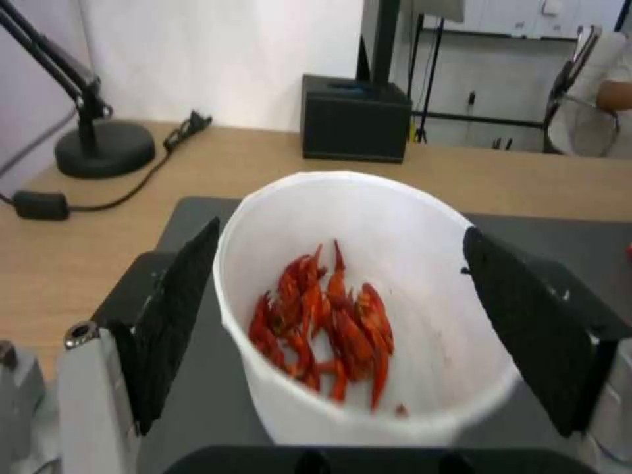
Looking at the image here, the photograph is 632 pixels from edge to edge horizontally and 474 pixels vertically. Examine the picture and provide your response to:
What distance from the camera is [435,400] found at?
0.893ft

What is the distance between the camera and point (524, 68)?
3084 millimetres

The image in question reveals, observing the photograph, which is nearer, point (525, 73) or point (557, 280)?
point (557, 280)

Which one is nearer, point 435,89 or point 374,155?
point 374,155

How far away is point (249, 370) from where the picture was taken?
225mm

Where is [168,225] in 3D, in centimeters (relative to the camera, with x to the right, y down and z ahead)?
(-19.8, -1.4, 42.9)

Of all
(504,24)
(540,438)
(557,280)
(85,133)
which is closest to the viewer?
(557,280)

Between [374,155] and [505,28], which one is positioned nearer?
[374,155]

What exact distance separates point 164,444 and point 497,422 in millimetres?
271

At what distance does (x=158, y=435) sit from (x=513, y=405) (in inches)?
11.82

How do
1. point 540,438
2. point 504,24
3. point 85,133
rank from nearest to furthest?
point 540,438
point 85,133
point 504,24

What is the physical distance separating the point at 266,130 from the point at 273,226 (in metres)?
0.436

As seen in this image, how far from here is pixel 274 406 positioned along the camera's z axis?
0.216 metres

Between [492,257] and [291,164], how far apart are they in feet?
1.709

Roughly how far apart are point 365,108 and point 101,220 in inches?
17.33

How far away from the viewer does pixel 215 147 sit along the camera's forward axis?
0.627 metres

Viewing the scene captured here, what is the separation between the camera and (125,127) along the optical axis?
589mm

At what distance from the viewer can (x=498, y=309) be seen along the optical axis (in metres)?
0.104

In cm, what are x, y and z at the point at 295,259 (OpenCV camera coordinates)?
(-2.3, 1.5, 34.6)

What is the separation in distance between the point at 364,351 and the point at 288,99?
20.87 inches

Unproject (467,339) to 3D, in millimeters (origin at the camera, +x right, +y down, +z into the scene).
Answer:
(128, 63, 273)

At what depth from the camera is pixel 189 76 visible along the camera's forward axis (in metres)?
0.663

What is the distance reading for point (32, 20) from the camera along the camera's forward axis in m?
0.565
